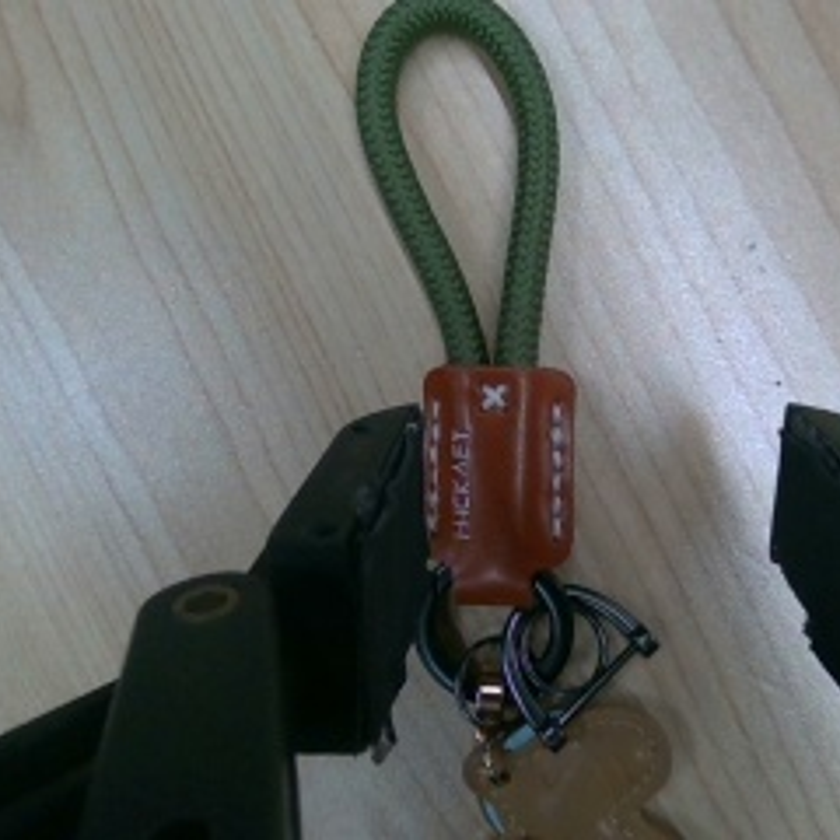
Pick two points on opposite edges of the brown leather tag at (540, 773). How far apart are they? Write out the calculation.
Physical size: about 3.5 cm
Edge pixels: (467, 773), (670, 773)
Apparent size = 670 - 467 = 203 px
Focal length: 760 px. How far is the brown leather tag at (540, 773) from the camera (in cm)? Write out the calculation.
Distance from the camera = focal length * physical size / apparent size = 760 * 3.5 / 203 = 13.1 cm
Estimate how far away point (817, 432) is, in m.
0.092
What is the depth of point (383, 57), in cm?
12.8
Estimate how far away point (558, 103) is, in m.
0.133
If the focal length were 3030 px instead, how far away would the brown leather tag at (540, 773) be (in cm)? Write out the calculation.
Distance from the camera = focal length * physical size / apparent size = 3030 * 3.5 / 203 = 52.2 cm
